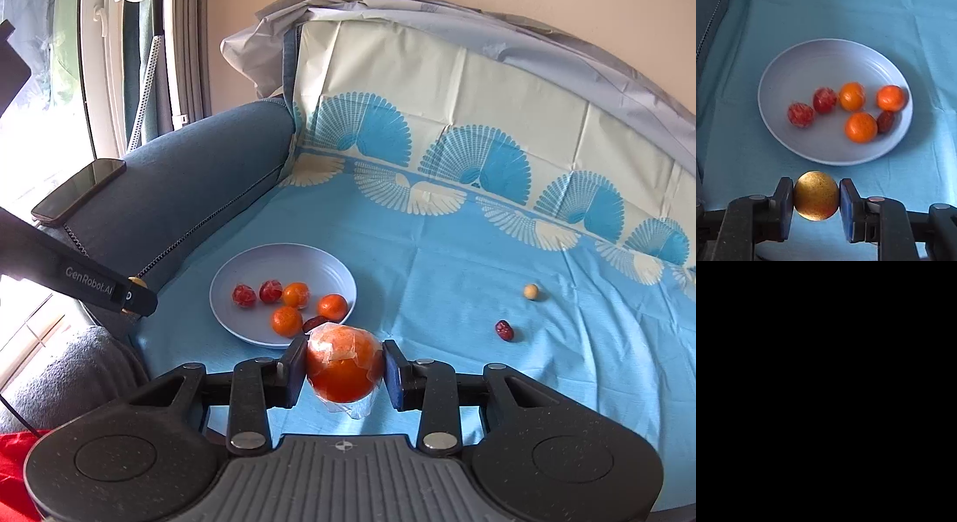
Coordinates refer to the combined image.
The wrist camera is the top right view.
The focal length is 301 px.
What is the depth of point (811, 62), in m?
0.43
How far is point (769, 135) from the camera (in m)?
0.36
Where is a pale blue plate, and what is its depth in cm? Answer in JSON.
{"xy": [823, 57], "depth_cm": 43.2}
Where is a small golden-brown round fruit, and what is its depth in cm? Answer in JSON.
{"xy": [817, 195], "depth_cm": 13.2}
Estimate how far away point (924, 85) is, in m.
0.43
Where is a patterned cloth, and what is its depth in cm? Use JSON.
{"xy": [907, 13], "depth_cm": 52.5}
